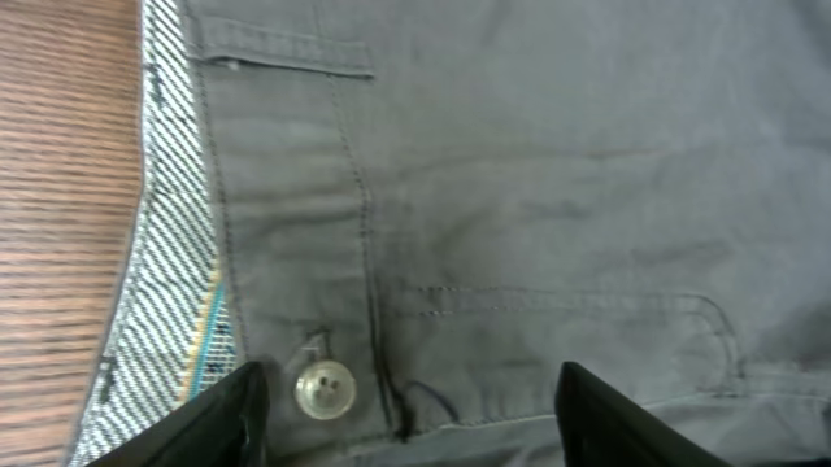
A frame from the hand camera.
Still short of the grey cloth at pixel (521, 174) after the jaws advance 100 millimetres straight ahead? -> No
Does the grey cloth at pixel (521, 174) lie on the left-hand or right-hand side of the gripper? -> Right
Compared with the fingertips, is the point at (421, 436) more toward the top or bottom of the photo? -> Bottom
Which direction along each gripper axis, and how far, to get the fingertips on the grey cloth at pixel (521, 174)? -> 40 millimetres to the right, 22 millimetres up, 83 millimetres forward
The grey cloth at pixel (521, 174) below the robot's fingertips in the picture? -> No
